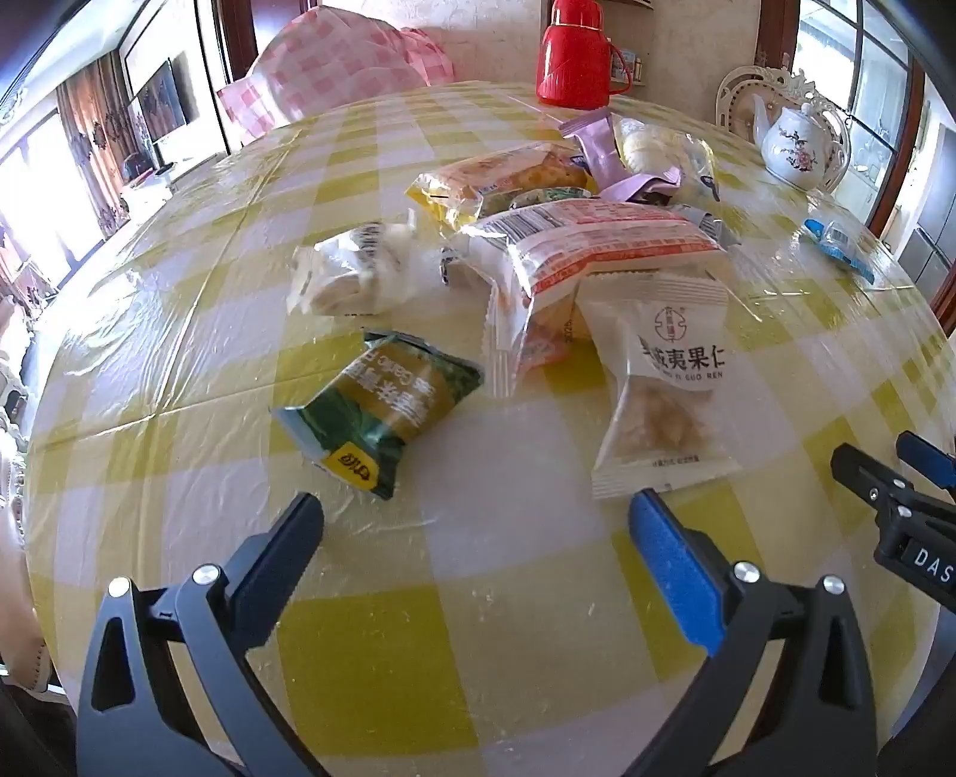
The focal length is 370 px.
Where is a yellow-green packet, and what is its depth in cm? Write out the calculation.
Location: (357, 427)
Edges: (321, 466), (422, 341)
Span in pixels = √((422 - 321)² + (466 - 341)²) = 161 px
True span ≈ 5.5 cm
Distance from the camera = focal length · true span / span in pixels = 370 · 5.5 / 161 = 12.6 cm
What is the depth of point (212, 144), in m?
1.77
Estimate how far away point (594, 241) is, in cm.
11.4
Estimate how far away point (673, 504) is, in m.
0.11
